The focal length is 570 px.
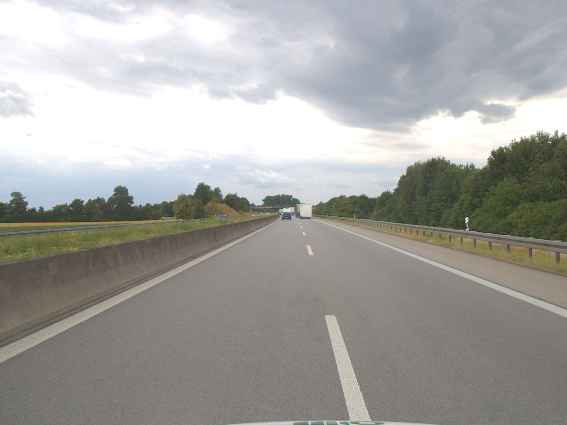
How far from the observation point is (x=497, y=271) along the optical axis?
14896 mm

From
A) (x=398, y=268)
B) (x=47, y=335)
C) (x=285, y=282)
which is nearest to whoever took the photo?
(x=47, y=335)

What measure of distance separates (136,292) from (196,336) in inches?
170

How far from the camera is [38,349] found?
21.2 ft

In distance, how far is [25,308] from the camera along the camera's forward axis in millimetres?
7616

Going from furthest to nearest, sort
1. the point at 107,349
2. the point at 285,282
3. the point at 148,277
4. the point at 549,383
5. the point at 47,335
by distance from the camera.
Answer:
1. the point at 148,277
2. the point at 285,282
3. the point at 47,335
4. the point at 107,349
5. the point at 549,383

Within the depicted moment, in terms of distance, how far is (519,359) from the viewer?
5.91 metres

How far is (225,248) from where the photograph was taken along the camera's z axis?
2374 cm

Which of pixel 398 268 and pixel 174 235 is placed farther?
pixel 174 235

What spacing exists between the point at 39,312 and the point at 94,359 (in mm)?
2318

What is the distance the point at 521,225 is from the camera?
65.2 meters

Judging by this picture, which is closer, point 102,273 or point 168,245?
point 102,273

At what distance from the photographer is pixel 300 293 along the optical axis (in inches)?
424

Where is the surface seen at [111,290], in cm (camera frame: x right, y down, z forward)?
(-315, 136, 1064)

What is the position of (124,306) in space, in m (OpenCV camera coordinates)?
(-2.55, 1.44, 9.33)

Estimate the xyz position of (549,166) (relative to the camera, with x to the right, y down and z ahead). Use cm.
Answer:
(3419, -565, 7224)

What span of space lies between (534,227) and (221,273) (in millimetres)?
57105

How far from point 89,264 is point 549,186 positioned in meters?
66.6

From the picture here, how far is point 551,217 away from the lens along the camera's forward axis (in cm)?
6174

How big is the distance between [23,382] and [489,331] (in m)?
5.37

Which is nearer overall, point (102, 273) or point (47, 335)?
point (47, 335)

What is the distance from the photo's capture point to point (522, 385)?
16.3 ft

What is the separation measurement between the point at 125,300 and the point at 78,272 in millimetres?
898
